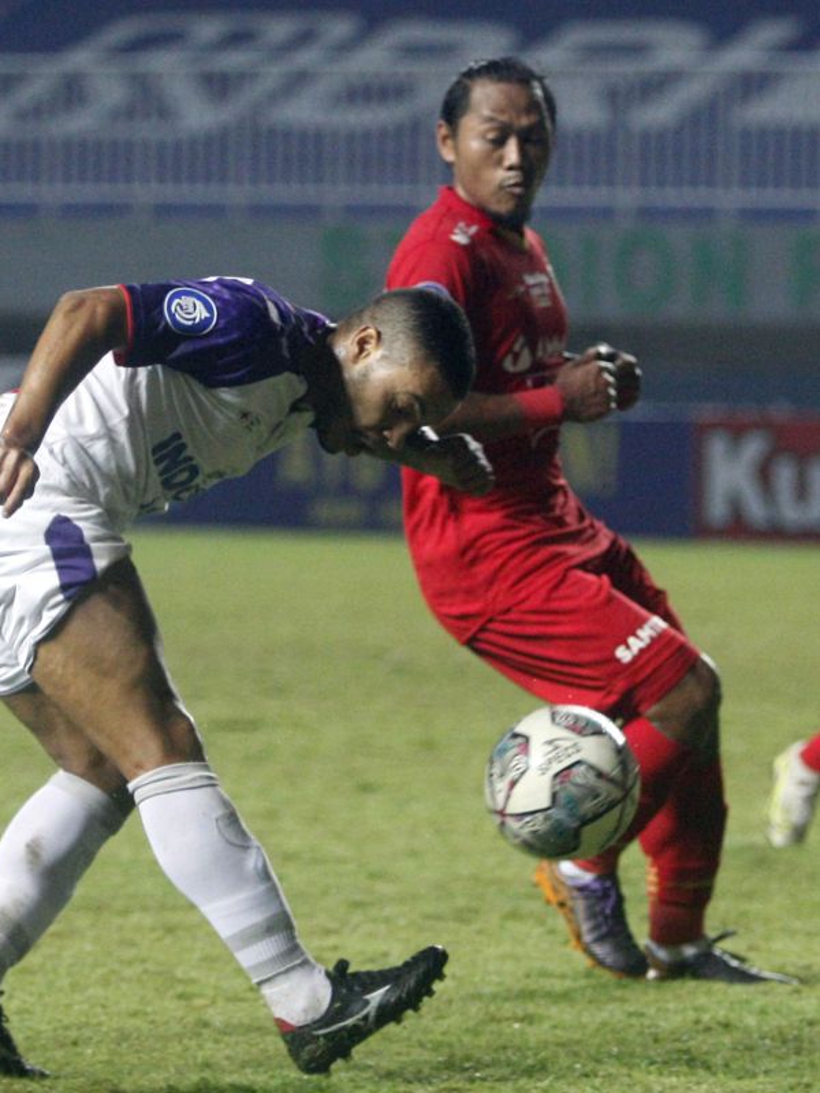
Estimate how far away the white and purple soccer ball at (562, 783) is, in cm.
904.7
